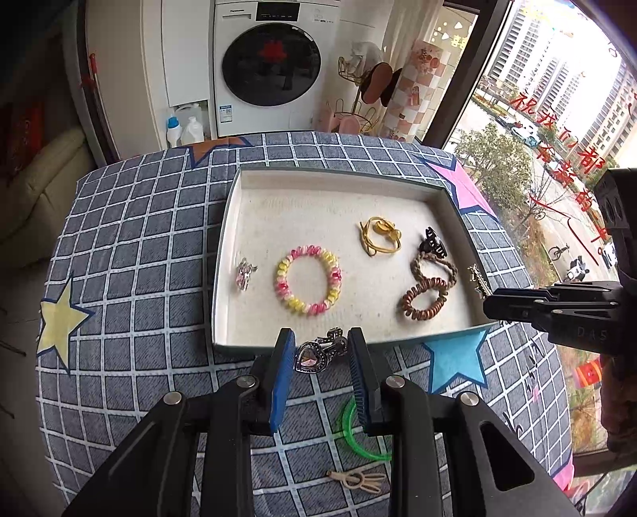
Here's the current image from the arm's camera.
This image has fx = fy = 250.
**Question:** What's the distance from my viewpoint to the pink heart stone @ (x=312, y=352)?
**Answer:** Approximately 13.0 centimetres

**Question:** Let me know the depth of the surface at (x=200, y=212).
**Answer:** Approximately 26.9 centimetres

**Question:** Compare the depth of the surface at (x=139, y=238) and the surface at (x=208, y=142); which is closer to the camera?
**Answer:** The surface at (x=139, y=238)

